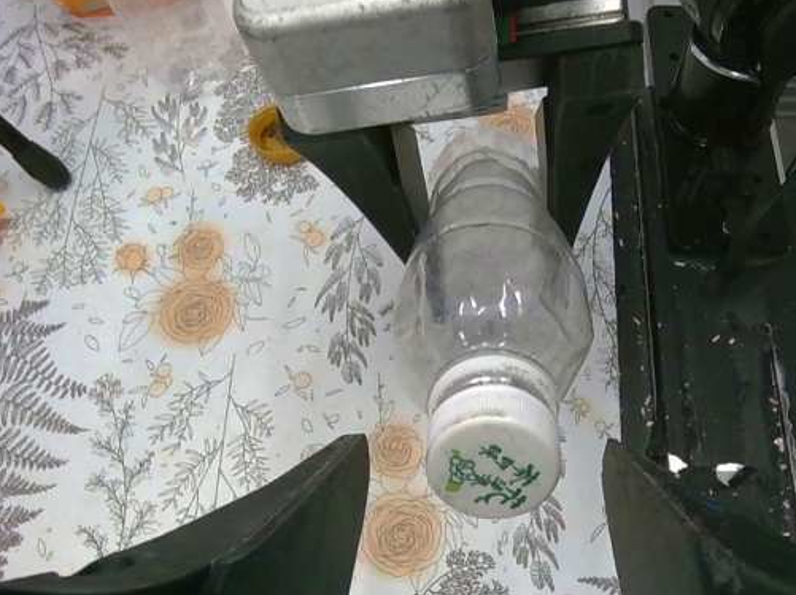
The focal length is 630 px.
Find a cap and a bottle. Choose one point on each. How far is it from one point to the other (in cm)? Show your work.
Cap: pixel (494, 435), depth ≈ 12.8 cm
Bottle: pixel (491, 326), depth ≈ 15.2 cm
Difference in the image plane ≈ 2.4 cm
Depth difference = 15.2 - 12.8 = 2.4 cm
Distance = √(difference in the image plane² + depth difference²) = √(2.4² + 2.4²) = 3.4 cm
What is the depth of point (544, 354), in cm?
15.8
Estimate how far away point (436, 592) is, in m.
0.290
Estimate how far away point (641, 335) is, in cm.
34.6
